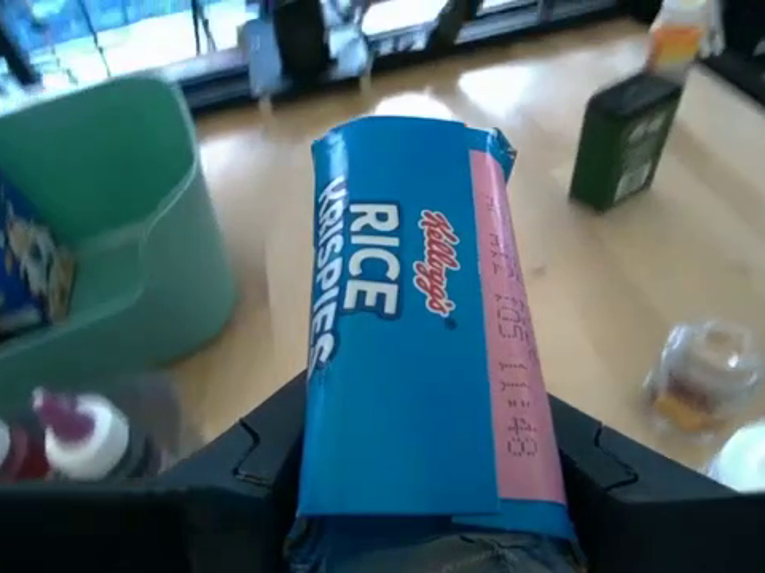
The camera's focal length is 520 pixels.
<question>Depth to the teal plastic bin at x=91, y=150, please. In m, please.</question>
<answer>0.383</answer>
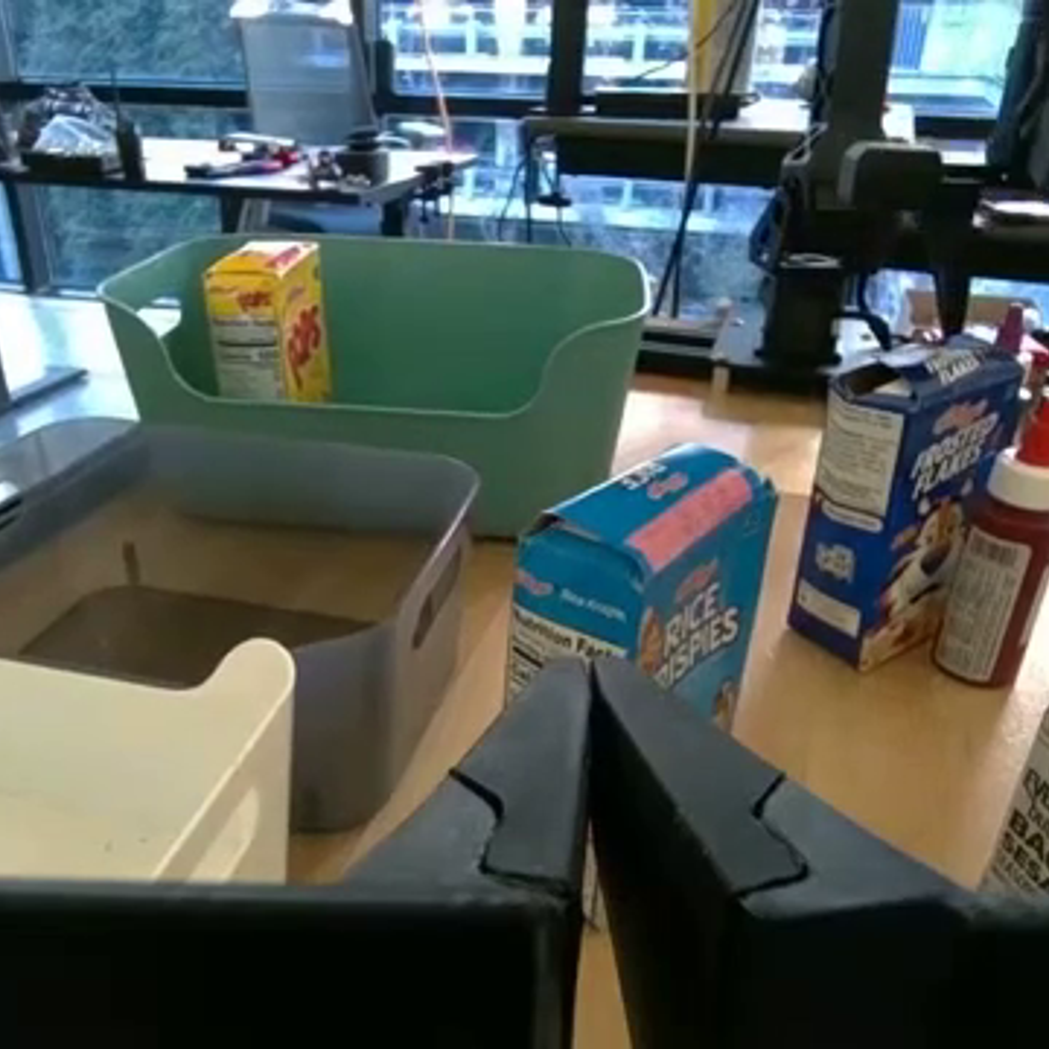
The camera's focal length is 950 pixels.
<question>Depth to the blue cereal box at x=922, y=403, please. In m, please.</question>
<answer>0.346</answer>
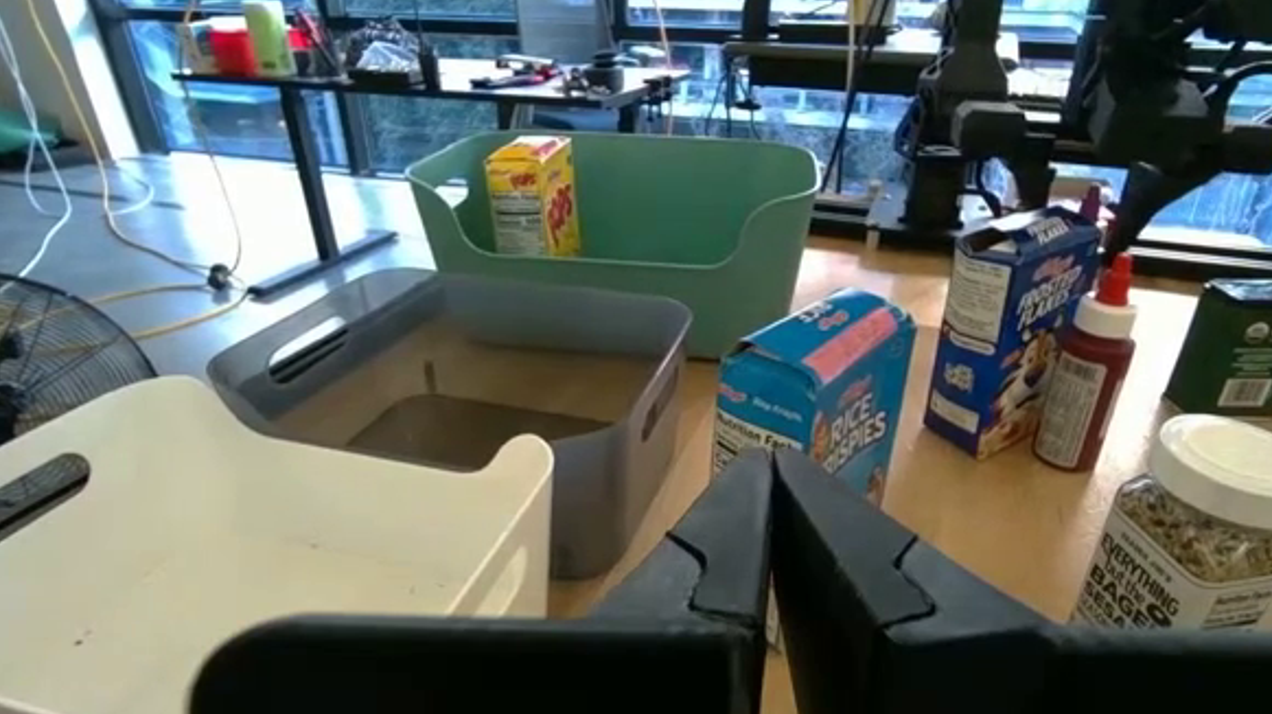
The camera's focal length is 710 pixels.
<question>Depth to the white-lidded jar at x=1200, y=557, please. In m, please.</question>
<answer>0.218</answer>
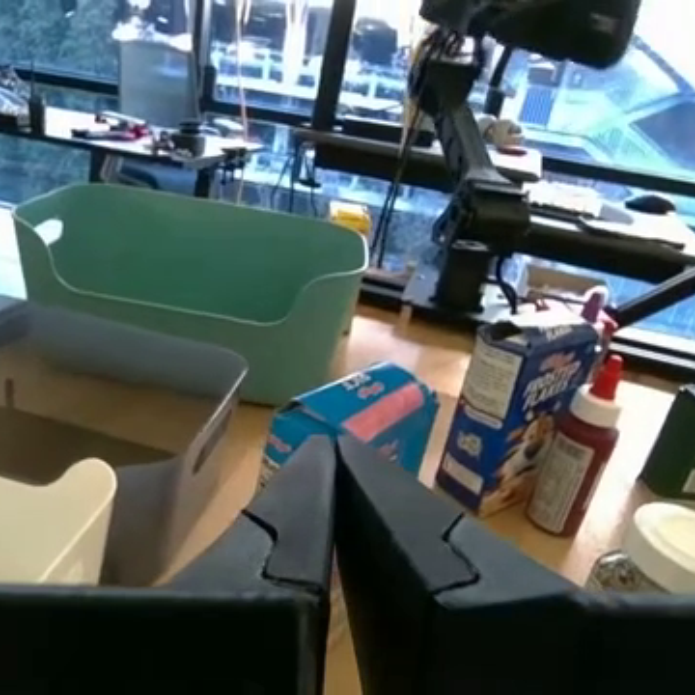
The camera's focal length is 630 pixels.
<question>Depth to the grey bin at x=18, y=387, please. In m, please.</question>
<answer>0.440</answer>
